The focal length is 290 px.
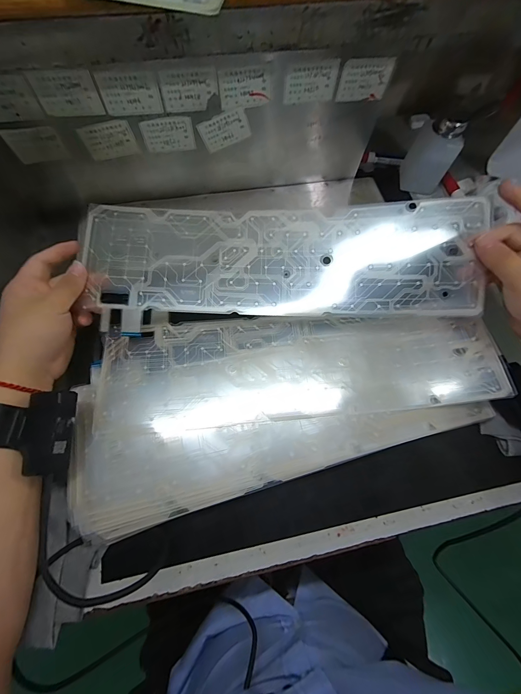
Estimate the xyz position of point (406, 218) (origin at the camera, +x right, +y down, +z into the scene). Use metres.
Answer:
(0.155, -0.136, 0.309)

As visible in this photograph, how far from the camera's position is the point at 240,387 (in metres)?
0.317

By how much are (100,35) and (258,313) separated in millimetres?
233

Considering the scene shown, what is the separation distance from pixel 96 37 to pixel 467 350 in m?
0.416

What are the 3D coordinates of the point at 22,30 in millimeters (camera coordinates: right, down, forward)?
(-148, -198, 182)

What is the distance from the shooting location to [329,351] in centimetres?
33.6

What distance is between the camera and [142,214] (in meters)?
0.335

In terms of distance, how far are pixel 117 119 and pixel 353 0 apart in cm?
26.1

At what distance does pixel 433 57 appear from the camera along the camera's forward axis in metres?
0.500

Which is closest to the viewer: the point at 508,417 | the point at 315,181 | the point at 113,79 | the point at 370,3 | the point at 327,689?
the point at 370,3

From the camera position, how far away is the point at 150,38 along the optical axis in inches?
7.82

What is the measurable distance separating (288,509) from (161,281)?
0.906ft

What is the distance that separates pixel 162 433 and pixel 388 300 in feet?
0.901

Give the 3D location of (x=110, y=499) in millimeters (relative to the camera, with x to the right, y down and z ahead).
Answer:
(-142, 144, 276)

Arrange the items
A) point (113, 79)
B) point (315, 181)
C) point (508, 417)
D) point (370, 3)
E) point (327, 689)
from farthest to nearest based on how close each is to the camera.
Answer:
point (315, 181), point (508, 417), point (113, 79), point (327, 689), point (370, 3)

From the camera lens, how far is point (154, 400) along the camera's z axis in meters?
0.308

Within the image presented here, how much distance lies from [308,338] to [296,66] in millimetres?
290

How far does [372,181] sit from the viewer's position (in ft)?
1.494

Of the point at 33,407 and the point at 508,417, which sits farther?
the point at 508,417

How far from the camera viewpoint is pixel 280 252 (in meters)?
0.328

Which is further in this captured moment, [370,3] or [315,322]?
[315,322]

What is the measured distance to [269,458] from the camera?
291 millimetres

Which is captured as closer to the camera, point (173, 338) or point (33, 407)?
point (33, 407)
